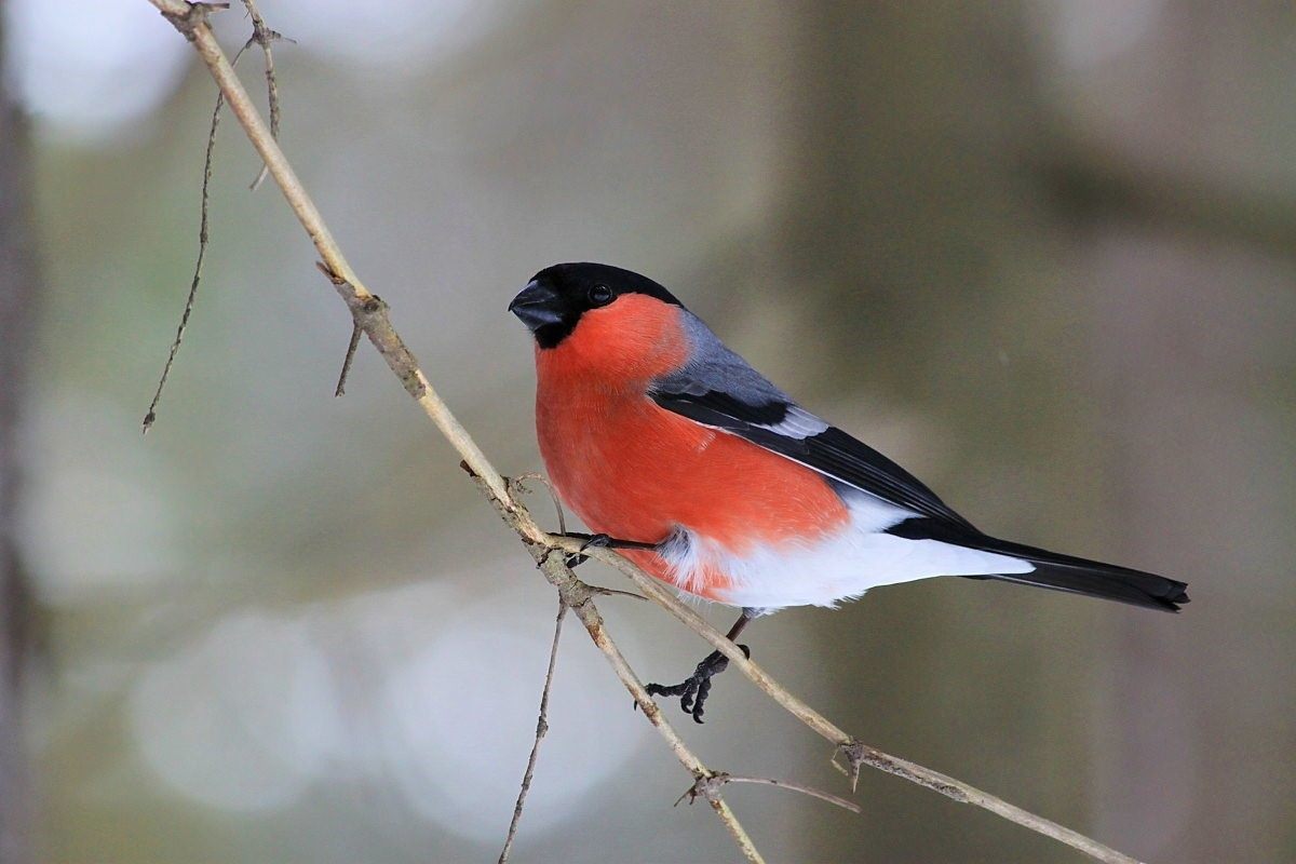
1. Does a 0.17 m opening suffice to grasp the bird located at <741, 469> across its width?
yep
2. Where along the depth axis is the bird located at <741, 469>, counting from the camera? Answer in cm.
32.4 cm
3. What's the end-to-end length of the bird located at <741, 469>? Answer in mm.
174 mm
